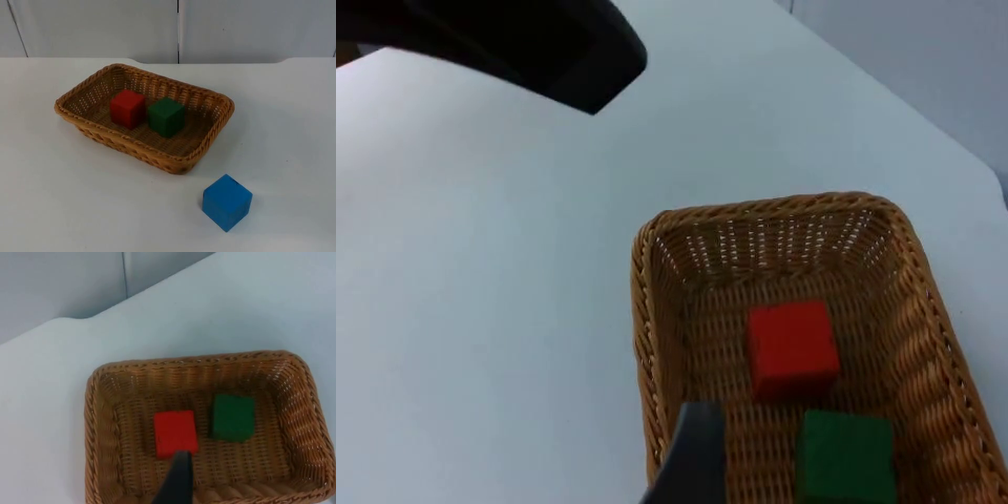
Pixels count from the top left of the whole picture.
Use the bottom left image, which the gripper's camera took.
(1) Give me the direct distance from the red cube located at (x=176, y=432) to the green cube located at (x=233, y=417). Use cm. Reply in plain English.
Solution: Between the red cube located at (x=176, y=432) and the green cube located at (x=233, y=417), the distance is 7.5 cm.
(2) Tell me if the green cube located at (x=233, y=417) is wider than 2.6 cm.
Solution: yes
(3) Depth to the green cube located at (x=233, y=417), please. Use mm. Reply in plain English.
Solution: From the lens, the green cube located at (x=233, y=417) is about 399 mm away.
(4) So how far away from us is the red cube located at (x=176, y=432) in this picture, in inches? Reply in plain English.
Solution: Looking through the camera, the red cube located at (x=176, y=432) is about 15.2 in away.
